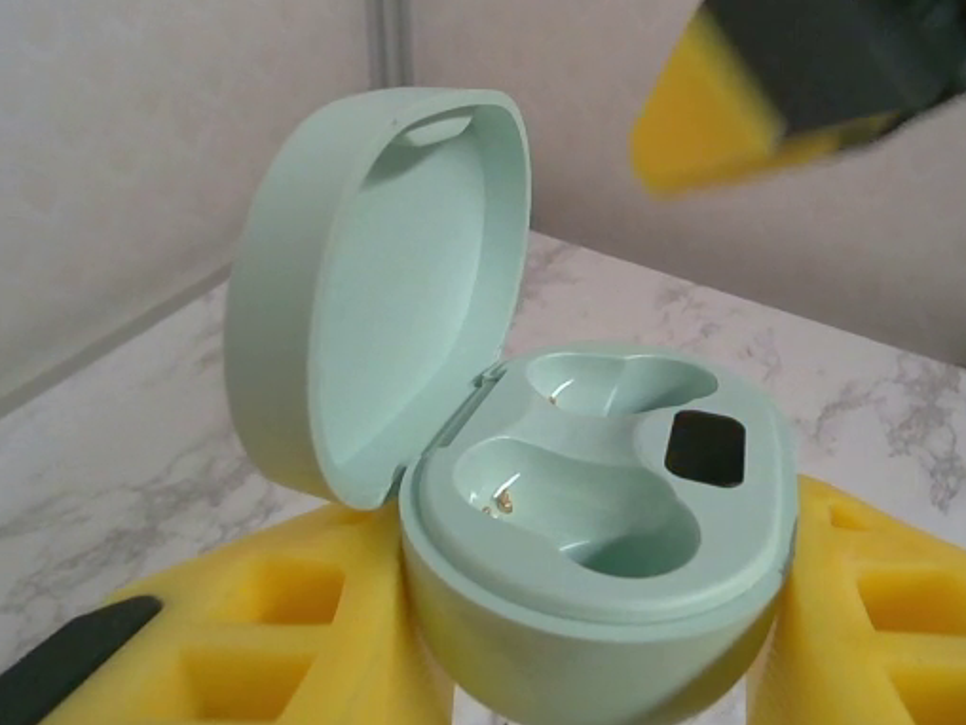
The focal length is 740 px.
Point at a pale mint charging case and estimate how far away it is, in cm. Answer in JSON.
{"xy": [598, 494], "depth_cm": 7.7}
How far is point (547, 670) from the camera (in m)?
0.061
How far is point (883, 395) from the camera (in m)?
0.607
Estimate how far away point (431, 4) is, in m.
0.766
